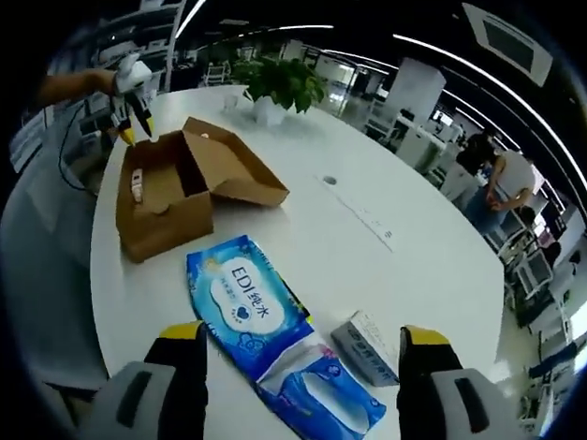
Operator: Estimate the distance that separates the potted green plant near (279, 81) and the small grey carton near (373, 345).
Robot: 788 mm.
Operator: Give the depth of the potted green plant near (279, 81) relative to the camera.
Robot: 599 mm.
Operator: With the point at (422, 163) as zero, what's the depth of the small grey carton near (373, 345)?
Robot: -2379 mm.
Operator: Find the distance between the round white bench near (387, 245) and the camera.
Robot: 401 mm.
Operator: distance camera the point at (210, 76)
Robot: 3625 mm.
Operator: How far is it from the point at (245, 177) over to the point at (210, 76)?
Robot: 5119 mm.
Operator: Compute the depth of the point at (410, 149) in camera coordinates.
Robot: 2527 mm.
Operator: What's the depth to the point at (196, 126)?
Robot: 431 mm.
